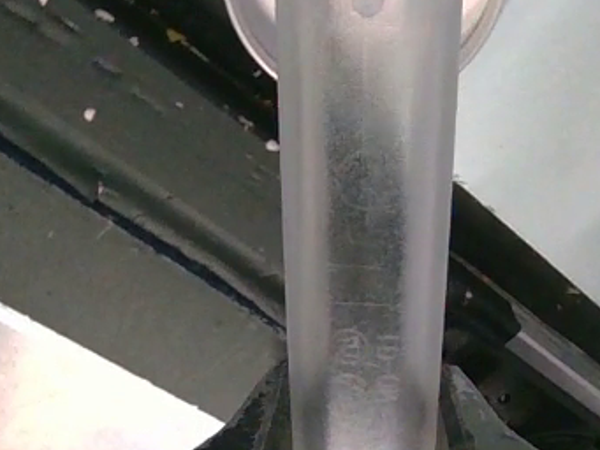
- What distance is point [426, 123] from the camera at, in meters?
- 0.100 meters
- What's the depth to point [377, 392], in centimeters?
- 11.4 centimeters
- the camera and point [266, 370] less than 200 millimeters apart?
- no
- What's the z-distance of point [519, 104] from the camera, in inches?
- 10.4 inches
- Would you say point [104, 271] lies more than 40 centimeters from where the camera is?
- no
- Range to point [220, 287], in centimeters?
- 29.7 centimeters
